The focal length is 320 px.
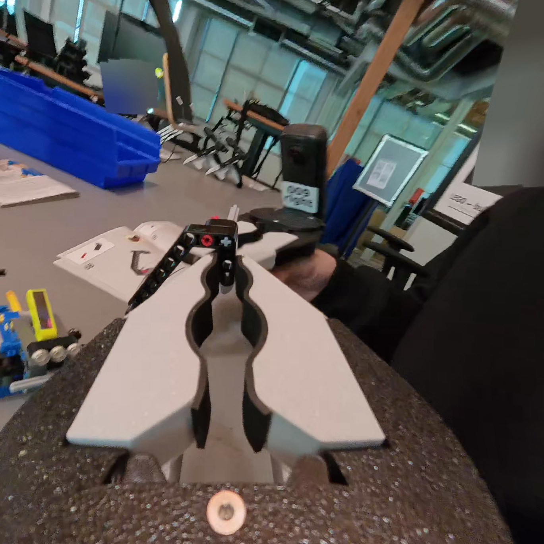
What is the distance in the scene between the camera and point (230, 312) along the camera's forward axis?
0.356 meters

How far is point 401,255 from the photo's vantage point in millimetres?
1166

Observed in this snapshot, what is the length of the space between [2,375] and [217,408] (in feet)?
0.445

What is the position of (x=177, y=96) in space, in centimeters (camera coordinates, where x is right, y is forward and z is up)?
(-36.5, 120.2, 64.8)

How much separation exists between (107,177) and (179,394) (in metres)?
0.553

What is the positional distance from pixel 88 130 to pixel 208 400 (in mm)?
489

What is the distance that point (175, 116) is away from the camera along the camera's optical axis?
1174 millimetres

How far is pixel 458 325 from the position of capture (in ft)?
0.959

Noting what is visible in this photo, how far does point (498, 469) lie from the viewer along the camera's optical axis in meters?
0.201

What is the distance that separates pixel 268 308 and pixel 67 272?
26.4 cm

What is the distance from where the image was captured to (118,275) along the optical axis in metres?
0.308

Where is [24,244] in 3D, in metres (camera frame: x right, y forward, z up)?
(-0.246, 0.288, 0.027)

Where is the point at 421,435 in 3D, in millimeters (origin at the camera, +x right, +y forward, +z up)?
(30, 68, -34)

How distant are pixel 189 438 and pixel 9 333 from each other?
0.534 ft

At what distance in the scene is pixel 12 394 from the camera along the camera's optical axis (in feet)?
0.519

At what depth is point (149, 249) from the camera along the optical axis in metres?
0.370

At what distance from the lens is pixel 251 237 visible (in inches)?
11.77

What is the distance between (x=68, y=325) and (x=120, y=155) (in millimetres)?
576
